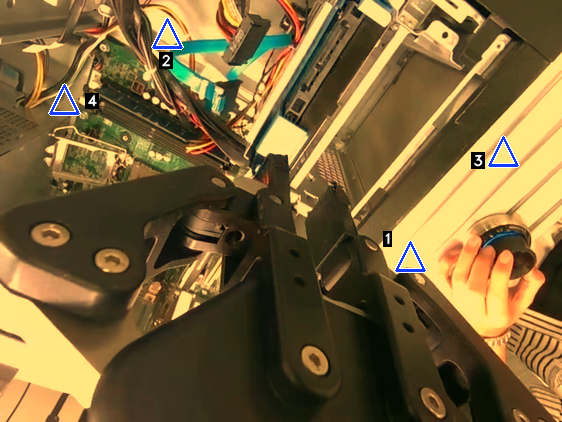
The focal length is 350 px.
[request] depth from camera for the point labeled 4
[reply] 0.344 meters
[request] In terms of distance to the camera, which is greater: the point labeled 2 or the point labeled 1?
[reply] the point labeled 1
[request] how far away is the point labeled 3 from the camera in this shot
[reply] 0.371 meters
